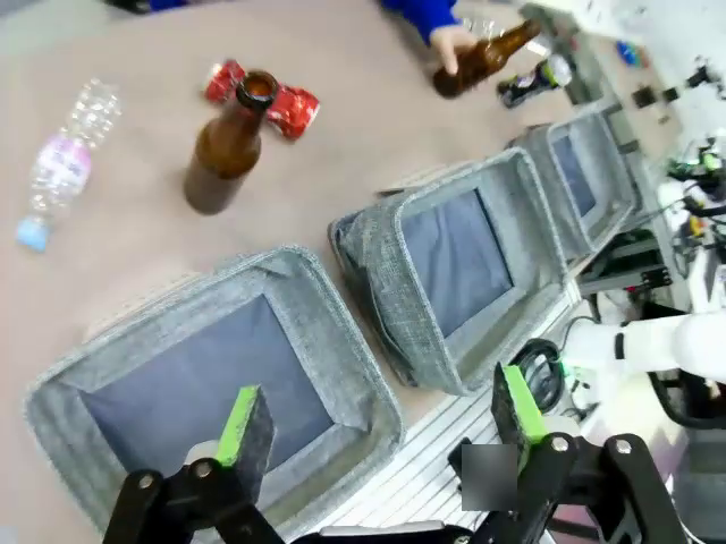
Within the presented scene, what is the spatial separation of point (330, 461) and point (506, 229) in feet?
1.305

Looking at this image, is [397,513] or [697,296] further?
[697,296]

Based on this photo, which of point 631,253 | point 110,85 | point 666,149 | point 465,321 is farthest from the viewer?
point 631,253

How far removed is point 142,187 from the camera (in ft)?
1.174

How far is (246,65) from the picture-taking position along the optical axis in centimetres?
43.3

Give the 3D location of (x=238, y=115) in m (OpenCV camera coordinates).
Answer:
(-0.081, -0.106, 0.245)

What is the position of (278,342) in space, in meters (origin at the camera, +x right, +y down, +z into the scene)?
(-0.084, 0.064, 0.398)

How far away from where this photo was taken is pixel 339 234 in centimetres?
45.5

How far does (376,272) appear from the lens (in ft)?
1.290

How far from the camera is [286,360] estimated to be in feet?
1.310

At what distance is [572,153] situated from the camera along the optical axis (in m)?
0.754

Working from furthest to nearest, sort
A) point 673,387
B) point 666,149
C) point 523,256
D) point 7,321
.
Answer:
point 673,387
point 666,149
point 523,256
point 7,321

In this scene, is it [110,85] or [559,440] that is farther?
[110,85]

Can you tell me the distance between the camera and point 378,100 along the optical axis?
1.723ft

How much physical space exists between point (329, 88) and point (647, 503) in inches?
20.63

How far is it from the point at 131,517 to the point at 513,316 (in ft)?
1.706

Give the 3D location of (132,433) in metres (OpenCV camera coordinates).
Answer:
(-0.209, 0.141, 0.314)

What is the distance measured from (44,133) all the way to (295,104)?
0.271 m

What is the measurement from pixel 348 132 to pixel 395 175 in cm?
8.1

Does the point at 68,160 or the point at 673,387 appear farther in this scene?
the point at 673,387

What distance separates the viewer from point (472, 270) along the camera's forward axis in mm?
548

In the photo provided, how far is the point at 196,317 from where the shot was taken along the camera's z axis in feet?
1.178

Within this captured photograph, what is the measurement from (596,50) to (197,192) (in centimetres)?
168.9
